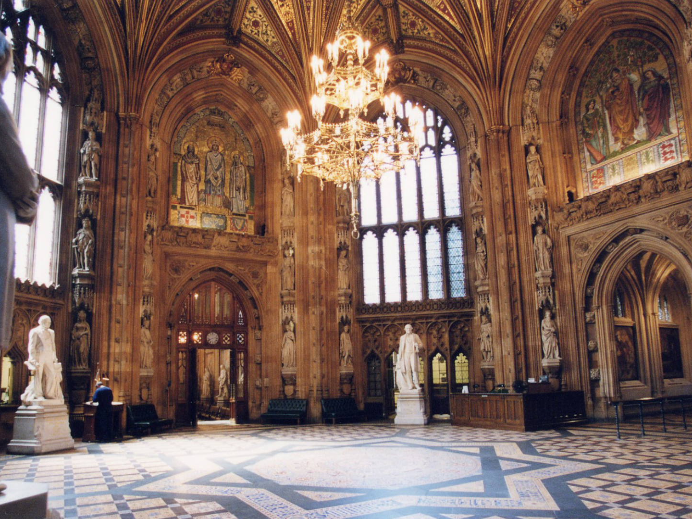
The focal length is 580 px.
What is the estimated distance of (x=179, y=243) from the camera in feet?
60.9

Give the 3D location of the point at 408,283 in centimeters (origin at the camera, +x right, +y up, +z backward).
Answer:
(230, -88, -2144)

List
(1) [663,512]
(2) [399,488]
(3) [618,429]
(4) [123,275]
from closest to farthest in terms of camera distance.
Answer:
(1) [663,512] < (2) [399,488] < (3) [618,429] < (4) [123,275]

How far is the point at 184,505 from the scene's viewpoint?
6481 millimetres

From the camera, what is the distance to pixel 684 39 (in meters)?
15.0

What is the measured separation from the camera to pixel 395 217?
71.9ft

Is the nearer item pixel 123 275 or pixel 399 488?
pixel 399 488

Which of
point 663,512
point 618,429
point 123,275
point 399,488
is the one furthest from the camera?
point 123,275

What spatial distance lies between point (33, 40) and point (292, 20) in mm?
8356

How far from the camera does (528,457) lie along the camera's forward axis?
10.1 m

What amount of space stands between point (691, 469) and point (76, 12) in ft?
57.4

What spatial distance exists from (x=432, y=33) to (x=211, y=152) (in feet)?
29.1

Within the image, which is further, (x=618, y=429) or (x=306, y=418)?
(x=306, y=418)

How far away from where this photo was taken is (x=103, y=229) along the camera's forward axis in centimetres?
1589

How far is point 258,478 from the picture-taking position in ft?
27.0

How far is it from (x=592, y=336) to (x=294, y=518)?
14268 mm

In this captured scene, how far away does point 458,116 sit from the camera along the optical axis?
21355 millimetres

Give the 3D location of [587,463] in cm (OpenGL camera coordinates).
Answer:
(380, -321, -930)

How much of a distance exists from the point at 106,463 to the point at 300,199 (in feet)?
39.5

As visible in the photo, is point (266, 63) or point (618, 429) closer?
point (618, 429)

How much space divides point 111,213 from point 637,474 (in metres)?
14.0

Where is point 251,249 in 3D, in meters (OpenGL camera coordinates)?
(-3.29, 0.36, -19.74)

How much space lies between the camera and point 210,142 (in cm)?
2040
